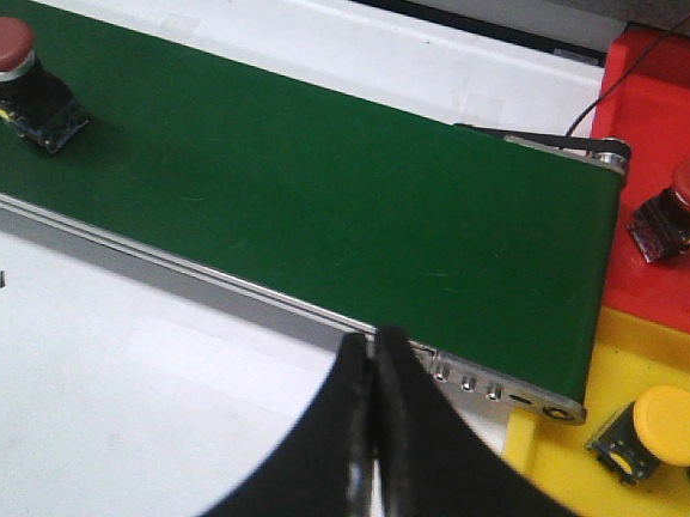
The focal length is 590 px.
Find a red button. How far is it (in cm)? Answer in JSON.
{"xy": [11, 37], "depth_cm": 31.7}
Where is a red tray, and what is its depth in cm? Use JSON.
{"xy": [684, 107], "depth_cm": 48.4}
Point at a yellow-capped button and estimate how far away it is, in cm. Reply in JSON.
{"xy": [673, 421], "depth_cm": 28.3}
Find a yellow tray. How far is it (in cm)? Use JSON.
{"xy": [641, 354], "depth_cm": 37.4}
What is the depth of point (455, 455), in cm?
7.1
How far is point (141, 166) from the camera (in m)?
0.364
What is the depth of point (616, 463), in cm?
31.2
